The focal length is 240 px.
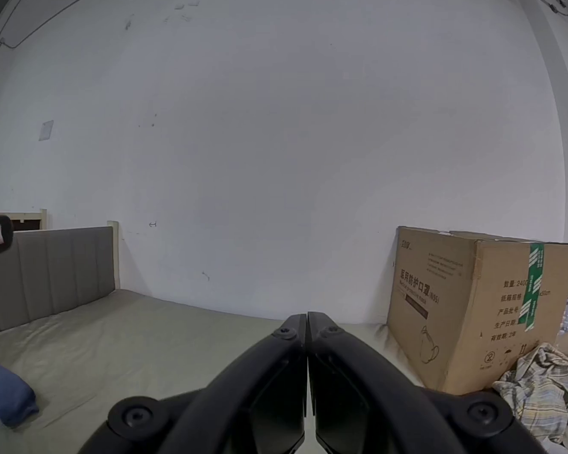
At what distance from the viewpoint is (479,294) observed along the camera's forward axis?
1.559ft

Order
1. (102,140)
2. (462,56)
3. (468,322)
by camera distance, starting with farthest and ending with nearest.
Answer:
(102,140), (462,56), (468,322)

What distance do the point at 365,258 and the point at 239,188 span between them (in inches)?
26.95

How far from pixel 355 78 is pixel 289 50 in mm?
386

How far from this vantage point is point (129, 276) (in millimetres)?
1243

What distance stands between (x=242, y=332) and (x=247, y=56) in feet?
4.450

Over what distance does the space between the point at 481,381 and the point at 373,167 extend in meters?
0.978

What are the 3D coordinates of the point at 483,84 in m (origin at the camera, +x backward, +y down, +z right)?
(-0.929, -0.836, 1.155)

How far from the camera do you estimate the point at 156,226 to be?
1203 mm

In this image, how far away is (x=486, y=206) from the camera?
99.0 cm

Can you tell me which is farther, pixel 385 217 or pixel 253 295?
pixel 253 295

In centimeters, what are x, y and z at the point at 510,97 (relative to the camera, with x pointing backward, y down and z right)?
(-90.4, -78.9, 138.3)

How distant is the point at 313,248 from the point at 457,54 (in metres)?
1.424

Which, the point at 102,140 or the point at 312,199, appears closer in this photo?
the point at 312,199

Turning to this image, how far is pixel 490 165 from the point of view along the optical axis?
0.969m

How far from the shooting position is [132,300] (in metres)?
1.104

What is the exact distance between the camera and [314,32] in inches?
40.85

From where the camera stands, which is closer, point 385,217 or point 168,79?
point 385,217

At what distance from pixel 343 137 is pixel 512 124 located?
1109 mm

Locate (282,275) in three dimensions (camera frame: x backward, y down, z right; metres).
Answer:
(-1.140, 0.231, -0.008)

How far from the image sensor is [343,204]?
1.087 metres

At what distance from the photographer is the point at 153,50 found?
3.789 ft

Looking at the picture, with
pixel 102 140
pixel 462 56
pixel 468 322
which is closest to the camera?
pixel 468 322
